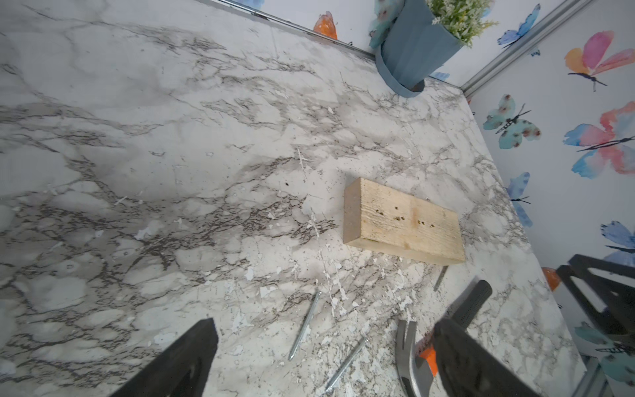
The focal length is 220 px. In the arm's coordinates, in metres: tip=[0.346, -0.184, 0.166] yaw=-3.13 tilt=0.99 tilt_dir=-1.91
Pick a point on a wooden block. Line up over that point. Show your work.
Wooden block: at (395, 224)
Where the gripper would land: (247, 320)
Error right in the picture ≈ 0.169 m
Error up in the picture ≈ 0.106 m
Picture right, in the arm's axes = (cos(yaw), sin(yaw)) = (cos(-3.13), sin(-3.13)) = (-1.000, -0.012)
Picture up, in the arm's axes = (-sin(yaw), cos(yaw)) = (0.012, -1.000)
Move = error right × picture right + error up × picture up = 0.169 × (-1.000, -0.012) + 0.106 × (0.012, -1.000) = (-0.168, -0.108) m
Goal = tip + move = (0.346, -0.184) + (-0.168, -0.108) = (0.178, -0.292) m
Length of the move = √((-0.168)² + (-0.108)²) = 0.200 m
Lined up already (within 0.02 m)? 0.200 ≥ 0.02, so no
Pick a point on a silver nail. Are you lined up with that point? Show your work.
Silver nail: at (314, 305)
Where the gripper would land: (247, 320)
Error right in the picture ≈ 0.070 m
Error up in the picture ≈ 0.014 m
Picture right, in the arm's axes = (cos(yaw), sin(yaw)) = (cos(-3.13), sin(-3.13)) = (-1.000, -0.012)
Picture up, in the arm's axes = (-sin(yaw), cos(yaw)) = (0.012, -1.000)
Move = error right × picture right + error up × picture up = 0.070 × (-1.000, -0.012) + 0.014 × (0.012, -1.000) = (-0.070, -0.015) m
Goal = tip + move = (0.346, -0.184) + (-0.070, -0.015) = (0.276, -0.199) m
Length of the move = √((-0.070)² + (-0.015)²) = 0.072 m
Lined up (within 0.02 m)? 0.072 ≥ 0.02, so no
